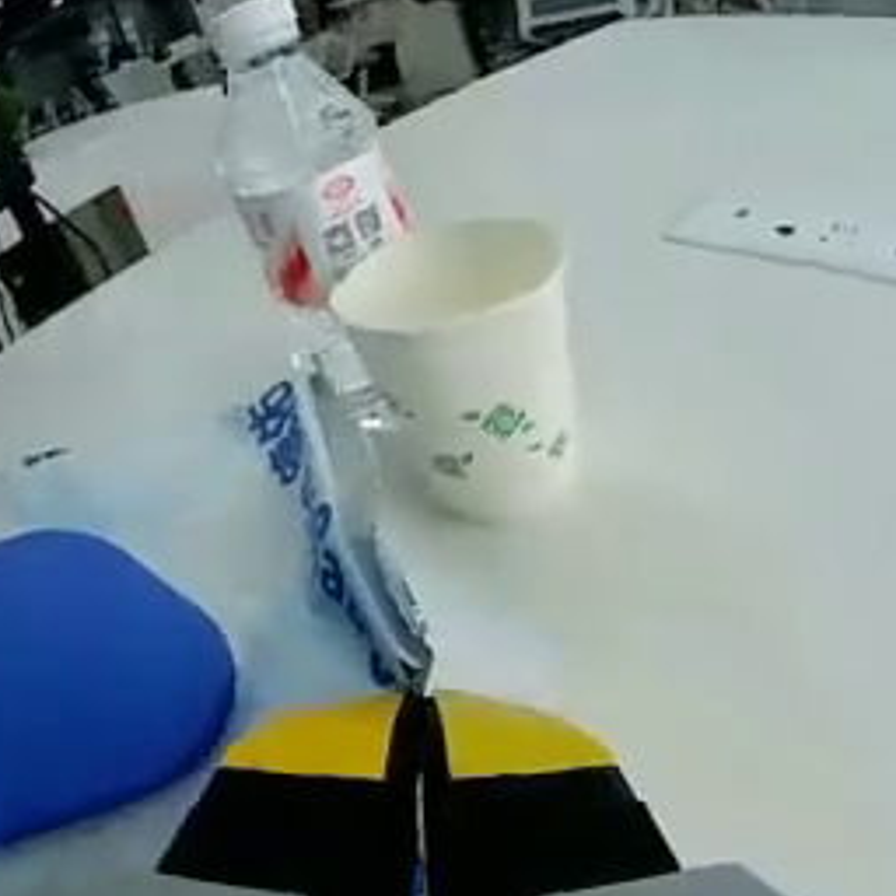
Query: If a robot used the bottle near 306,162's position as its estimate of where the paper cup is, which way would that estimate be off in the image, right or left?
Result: left
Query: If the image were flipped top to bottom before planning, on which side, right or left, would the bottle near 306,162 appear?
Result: left
